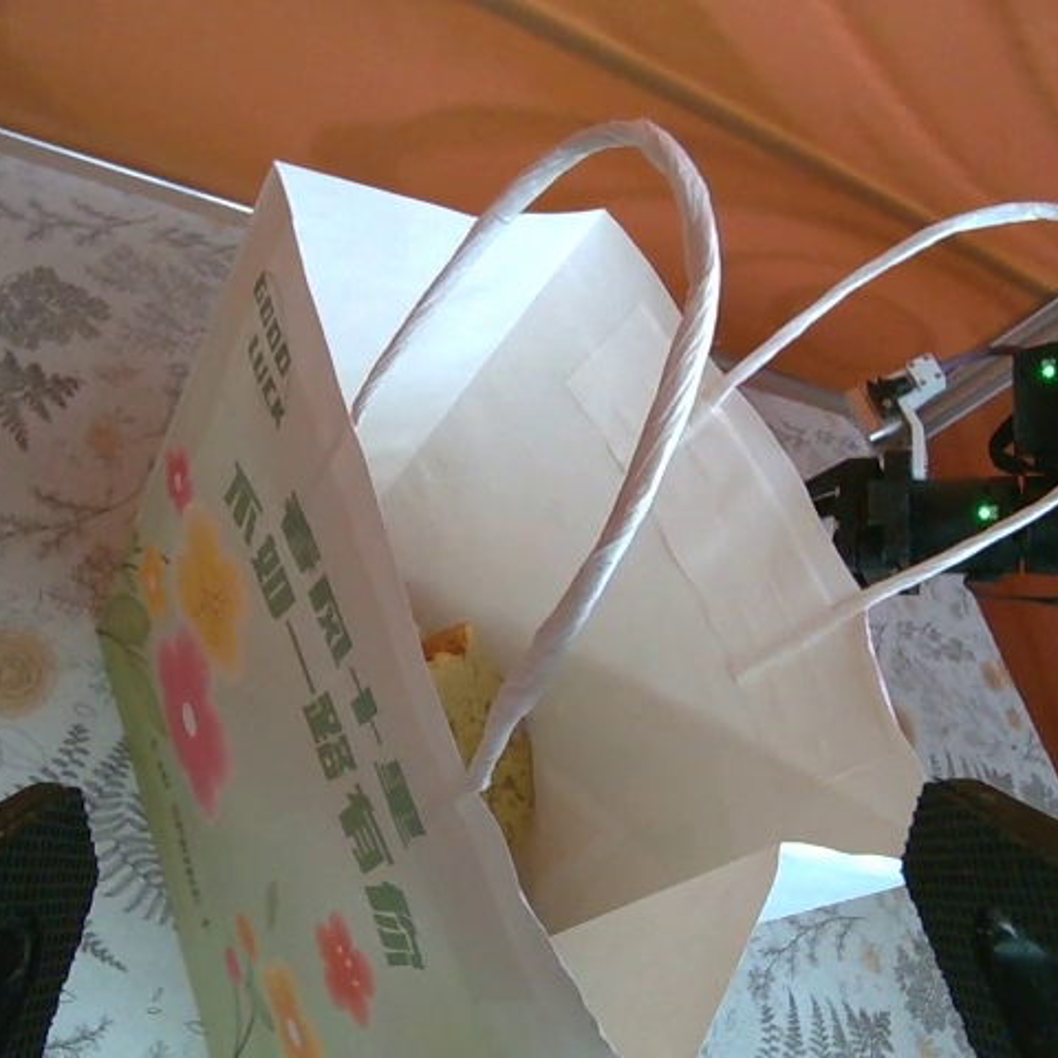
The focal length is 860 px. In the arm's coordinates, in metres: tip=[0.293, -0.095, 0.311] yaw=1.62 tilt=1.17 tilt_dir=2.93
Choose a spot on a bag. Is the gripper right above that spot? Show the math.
Bag: at (710, 726)
Where the gripper would land: (60, 1048)
Offset right in the picture ≈ 0.134 m
Offset up in the picture ≈ 0.077 m
Picture right, in the arm's axes = (cos(yaw), sin(yaw)) = (cos(1.62), sin(1.62)) = (-0.049, 0.999)
Picture up, in the arm's axes = (-sin(yaw), cos(yaw)) = (-0.999, -0.049)
Move = offset right * picture right + offset up * picture up = 0.134 * (-0.049, 0.999) + 0.077 * (-0.999, -0.049) = (-0.083, 0.130) m
Goal = tip + move = (0.293, -0.095) + (-0.083, 0.130) = (0.210, 0.035) m
Length of the move = sqrt((-0.083)^2 + 0.130^2) = 0.154 m
Lined up (within 0.02 m)? 0.154 >= 0.02, so no
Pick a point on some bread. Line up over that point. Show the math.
Bread: at (466, 677)
Where the gripper would land: (60, 1048)
Offset right in the picture ≈ 0.088 m
Offset up in the picture ≈ 0.111 m
Picture right, in the arm's axes = (cos(yaw), sin(yaw)) = (cos(1.62), sin(1.62)) = (-0.049, 0.999)
Picture up, in the arm's axes = (-sin(yaw), cos(yaw)) = (-0.999, -0.049)
Move = offset right * picture right + offset up * picture up = 0.088 * (-0.049, 0.999) + 0.111 * (-0.999, -0.049) = (-0.115, 0.082) m
Goal = tip + move = (0.293, -0.095) + (-0.115, 0.082) = (0.178, -0.013) m
Length of the move = sqrt((-0.115)^2 + 0.082^2) = 0.141 m
Lined up before the move (within 0.02 m)? 0.141 >= 0.02, so no
